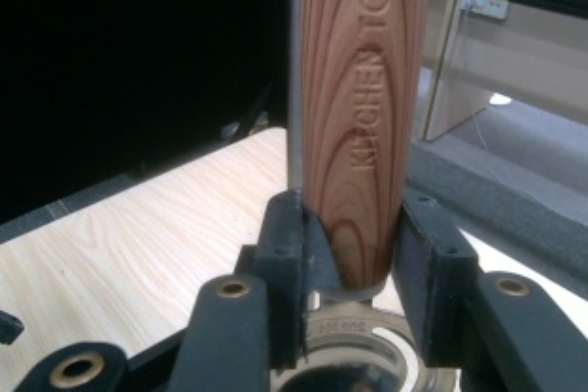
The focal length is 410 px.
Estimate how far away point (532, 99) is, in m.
1.51
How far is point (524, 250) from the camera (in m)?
1.41
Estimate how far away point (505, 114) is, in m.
2.12
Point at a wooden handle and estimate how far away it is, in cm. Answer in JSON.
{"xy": [363, 4], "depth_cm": 7.5}
